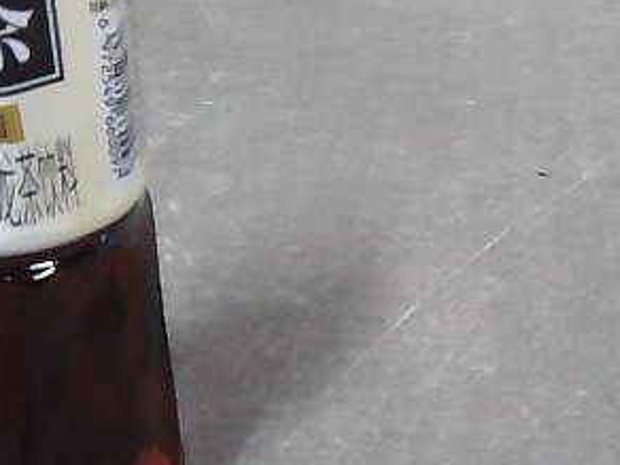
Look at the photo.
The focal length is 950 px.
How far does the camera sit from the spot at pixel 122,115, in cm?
Estimated at 19 cm.
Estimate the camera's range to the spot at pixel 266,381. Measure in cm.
I'd say 31 cm.
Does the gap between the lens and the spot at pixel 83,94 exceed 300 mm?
no
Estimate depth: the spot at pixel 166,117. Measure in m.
The depth is 0.49 m.
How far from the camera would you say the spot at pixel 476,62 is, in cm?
Maybe 56 cm.
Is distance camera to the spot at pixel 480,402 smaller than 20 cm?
no
